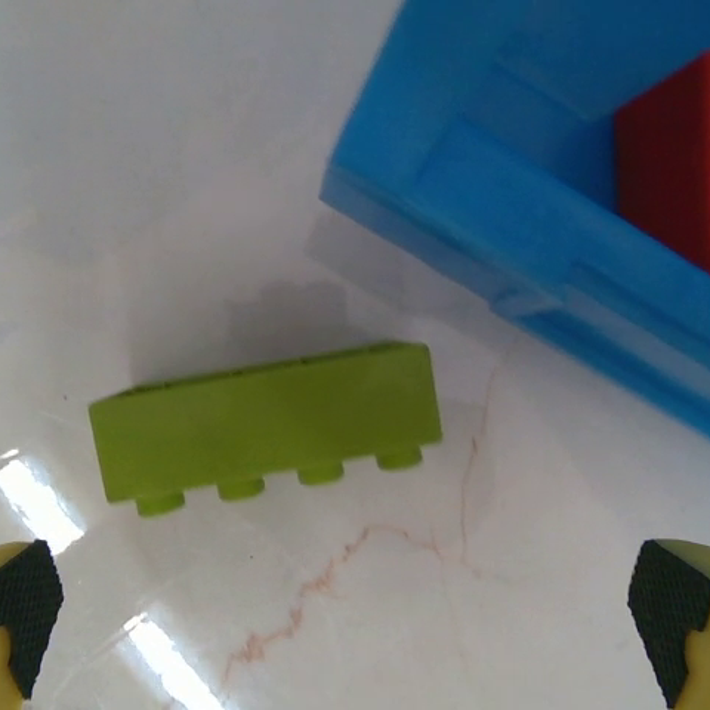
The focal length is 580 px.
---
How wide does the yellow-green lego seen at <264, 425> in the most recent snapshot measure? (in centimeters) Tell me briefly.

About 1.9 cm across.

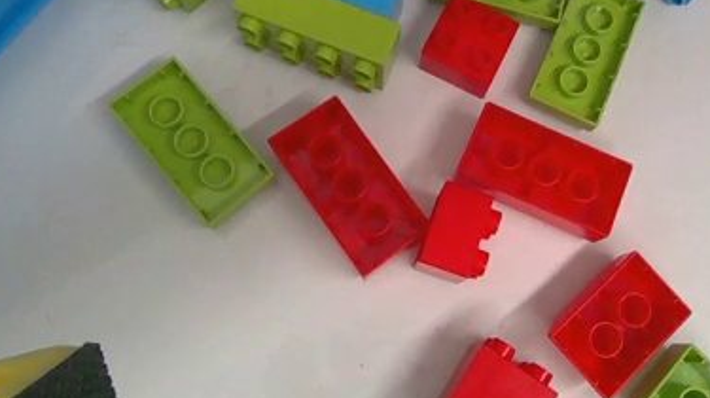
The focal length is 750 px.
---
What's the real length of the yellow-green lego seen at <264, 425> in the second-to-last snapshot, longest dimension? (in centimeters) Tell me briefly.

close to 6.2 cm

